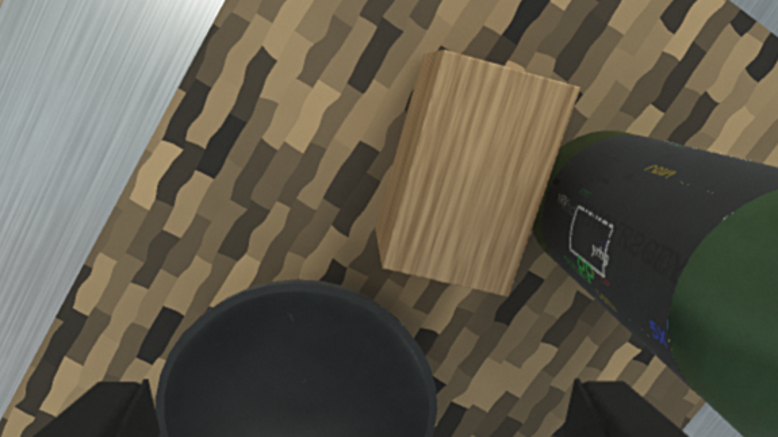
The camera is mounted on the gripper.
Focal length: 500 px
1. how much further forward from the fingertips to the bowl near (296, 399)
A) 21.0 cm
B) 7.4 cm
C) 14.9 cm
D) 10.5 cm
D
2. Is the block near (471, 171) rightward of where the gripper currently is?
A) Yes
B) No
A
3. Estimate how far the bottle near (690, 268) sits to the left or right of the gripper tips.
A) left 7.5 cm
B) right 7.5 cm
B
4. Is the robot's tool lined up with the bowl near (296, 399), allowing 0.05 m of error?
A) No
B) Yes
A
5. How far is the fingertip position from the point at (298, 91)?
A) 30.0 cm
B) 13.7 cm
B
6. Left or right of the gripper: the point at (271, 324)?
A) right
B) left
B
